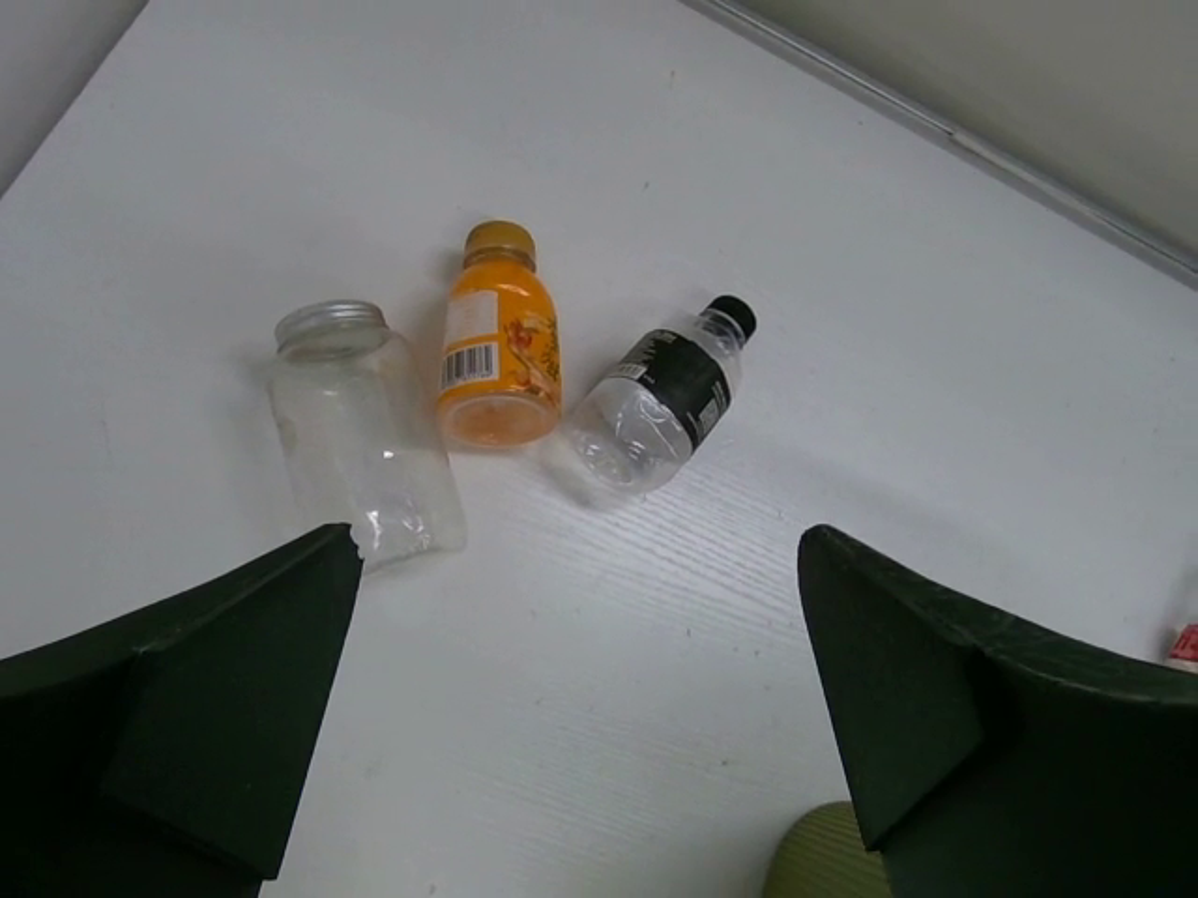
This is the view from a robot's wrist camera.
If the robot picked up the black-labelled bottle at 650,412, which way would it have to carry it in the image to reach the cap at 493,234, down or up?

Up.

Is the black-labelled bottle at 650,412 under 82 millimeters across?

Yep.

